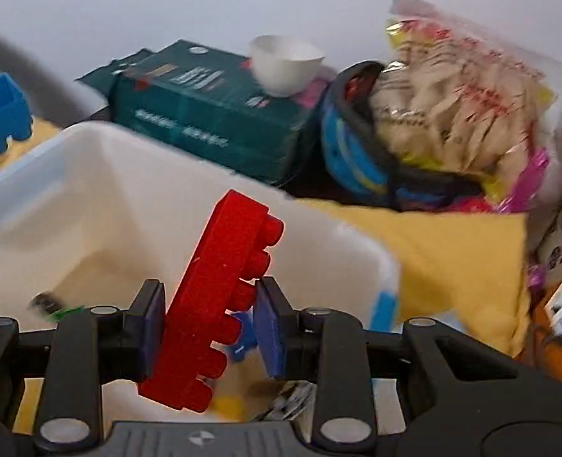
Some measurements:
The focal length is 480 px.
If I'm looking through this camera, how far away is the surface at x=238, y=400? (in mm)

It's 364 mm away.

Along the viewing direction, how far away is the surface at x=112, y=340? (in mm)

I'd estimate 100 mm.

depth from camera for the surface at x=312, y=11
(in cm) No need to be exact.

66 cm or so.

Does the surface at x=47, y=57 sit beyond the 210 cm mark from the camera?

no

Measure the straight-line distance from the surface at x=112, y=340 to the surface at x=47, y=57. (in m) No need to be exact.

Roughly 0.93 m in a straight line.

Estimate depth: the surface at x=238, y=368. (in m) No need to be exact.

Its depth is about 0.38 m.

